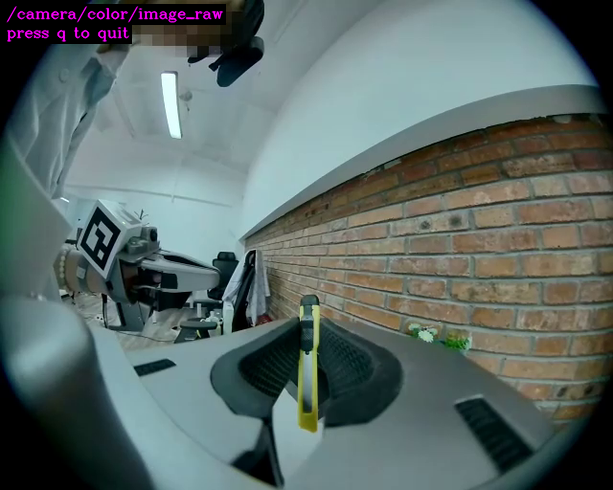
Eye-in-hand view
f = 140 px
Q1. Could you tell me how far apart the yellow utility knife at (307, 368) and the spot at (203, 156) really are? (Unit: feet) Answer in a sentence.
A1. The distance is about 12.9ft.

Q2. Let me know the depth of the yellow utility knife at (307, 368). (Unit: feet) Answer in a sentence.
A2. That's 0.3ft.

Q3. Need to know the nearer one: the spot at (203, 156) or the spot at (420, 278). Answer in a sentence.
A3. The spot at (420, 278) is the nearer one.

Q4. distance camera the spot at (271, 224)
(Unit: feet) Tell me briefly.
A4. Around 4.9ft.

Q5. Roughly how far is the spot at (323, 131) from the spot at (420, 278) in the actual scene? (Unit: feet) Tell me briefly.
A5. Around 2.4ft.

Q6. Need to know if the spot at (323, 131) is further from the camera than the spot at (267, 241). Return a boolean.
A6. False

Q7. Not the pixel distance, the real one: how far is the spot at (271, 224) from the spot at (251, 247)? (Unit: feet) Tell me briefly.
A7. 3.2ft or so.

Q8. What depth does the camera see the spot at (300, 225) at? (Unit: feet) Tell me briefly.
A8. Maybe 3.2ft.

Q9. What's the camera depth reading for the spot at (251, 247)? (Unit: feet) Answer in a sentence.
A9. I'd say 7.4ft.

